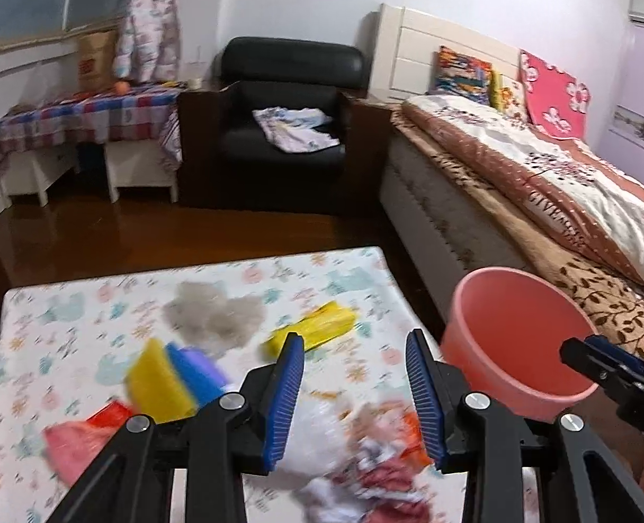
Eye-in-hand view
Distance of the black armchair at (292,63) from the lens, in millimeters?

1514

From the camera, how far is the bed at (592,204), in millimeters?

507

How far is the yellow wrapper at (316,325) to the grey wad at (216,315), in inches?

3.8

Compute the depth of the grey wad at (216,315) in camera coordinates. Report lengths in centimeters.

29.5

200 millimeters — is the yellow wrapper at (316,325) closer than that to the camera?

nope

